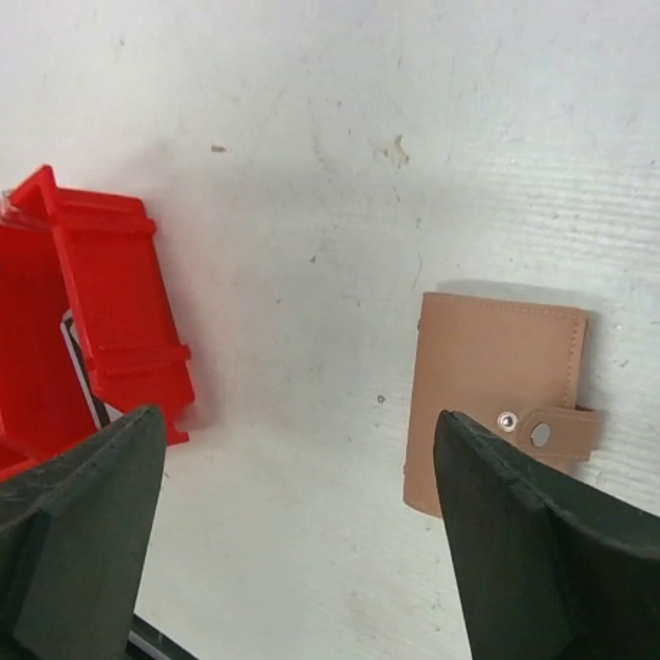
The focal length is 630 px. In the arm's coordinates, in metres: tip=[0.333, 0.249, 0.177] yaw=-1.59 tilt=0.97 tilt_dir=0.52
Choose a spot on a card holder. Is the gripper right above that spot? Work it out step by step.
Card holder: pixel (498, 347)
Spot straight below the gripper: (512, 360)
Gap right in the picture ~ -0.006 m
Gap up in the picture ~ 0.006 m
Picture right, in the arm's axes = (cos(yaw), sin(yaw)) = (cos(-1.59), sin(-1.59)) = (-0.019, -1.000)
Picture up, in the arm's axes = (-sin(yaw), cos(yaw)) = (1.000, -0.019)
Move = gap right * picture right + gap up * picture up = -0.006 * (-0.019, -1.000) + 0.006 * (1.000, -0.019) = (0.006, 0.006) m
New position = tip + move = (0.333, 0.249) + (0.006, 0.006) = (0.339, 0.255) m
Distance to move = sqrt(0.006**2 + 0.006**2) = 0.008 m
Lined up (within 0.02 m)? 0.008 < 0.02, so yes
